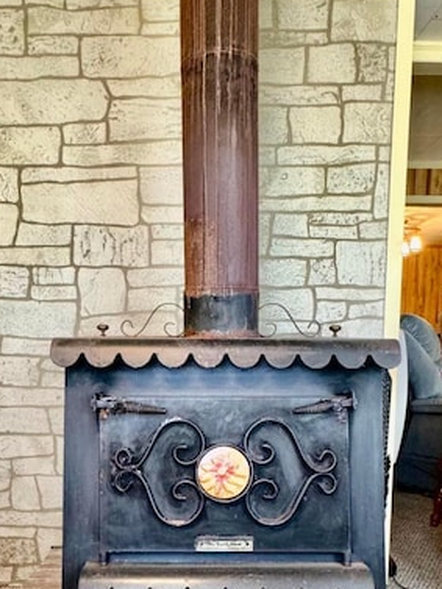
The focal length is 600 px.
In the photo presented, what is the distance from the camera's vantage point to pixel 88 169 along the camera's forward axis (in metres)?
2.27

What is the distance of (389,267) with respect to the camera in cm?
225

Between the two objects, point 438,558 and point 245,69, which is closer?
point 245,69

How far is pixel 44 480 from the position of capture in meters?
2.17

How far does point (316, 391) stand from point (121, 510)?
18.6 inches

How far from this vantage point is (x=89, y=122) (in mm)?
2282

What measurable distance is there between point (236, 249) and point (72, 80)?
4.12 ft

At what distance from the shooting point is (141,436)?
1.20 metres

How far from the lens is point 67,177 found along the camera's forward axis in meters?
2.27

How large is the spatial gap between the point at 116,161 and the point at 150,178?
14 centimetres

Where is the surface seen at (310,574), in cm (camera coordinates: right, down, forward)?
(18, 57, 114)

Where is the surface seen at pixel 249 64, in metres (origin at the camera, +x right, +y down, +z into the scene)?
(0.06, -0.50, 1.46)

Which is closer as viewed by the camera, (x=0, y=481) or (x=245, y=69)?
(x=245, y=69)

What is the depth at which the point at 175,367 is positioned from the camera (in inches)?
47.0

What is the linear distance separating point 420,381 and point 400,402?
1.47 meters

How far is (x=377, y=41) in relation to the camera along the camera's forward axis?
7.64 feet

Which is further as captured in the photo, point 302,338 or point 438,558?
point 438,558

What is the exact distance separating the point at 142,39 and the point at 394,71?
35.2 inches

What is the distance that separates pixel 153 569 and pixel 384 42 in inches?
77.8

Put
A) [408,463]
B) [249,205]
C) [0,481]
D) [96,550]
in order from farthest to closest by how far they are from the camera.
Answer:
[408,463] → [0,481] → [249,205] → [96,550]

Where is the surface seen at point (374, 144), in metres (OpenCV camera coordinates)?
(0.54, -0.51, 2.29)

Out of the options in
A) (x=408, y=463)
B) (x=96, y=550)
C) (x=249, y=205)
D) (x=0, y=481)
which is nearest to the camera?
(x=96, y=550)

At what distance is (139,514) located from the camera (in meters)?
1.18
